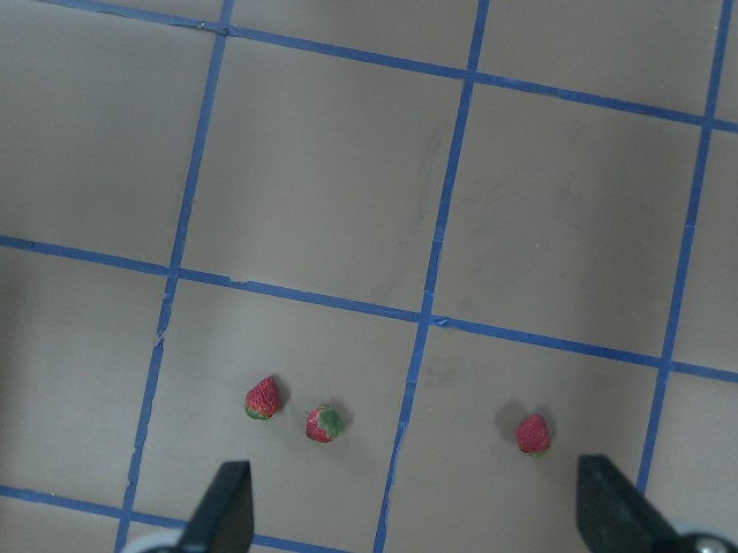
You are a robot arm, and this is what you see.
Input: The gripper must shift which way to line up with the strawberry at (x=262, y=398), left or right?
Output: left
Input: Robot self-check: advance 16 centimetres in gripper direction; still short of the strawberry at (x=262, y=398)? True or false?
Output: true
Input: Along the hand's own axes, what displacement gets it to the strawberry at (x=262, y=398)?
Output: 11.6 centimetres to the left / 8.7 centimetres down / 32.6 centimetres forward
